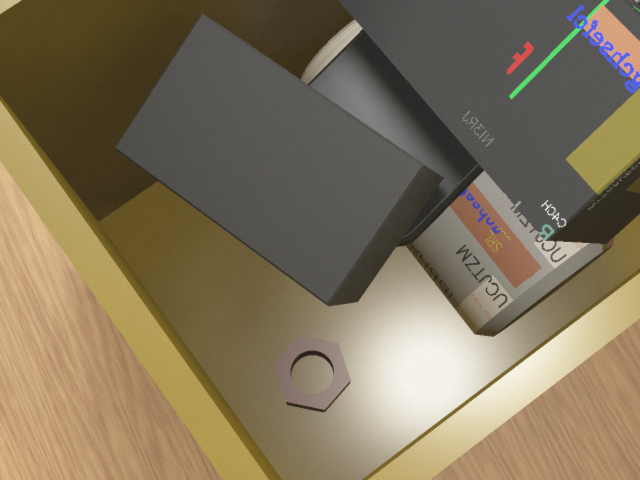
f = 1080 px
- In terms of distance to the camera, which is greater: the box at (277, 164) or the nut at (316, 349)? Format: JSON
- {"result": "nut"}
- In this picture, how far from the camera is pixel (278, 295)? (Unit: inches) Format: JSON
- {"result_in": 20.9}
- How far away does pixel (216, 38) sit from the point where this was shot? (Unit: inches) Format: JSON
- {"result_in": 14.4}
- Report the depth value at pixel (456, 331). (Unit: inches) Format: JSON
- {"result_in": 20.8}
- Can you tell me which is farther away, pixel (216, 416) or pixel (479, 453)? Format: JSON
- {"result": "pixel (479, 453)"}
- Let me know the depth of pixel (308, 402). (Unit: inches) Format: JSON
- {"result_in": 19.8}
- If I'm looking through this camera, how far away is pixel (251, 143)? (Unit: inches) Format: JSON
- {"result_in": 14.2}
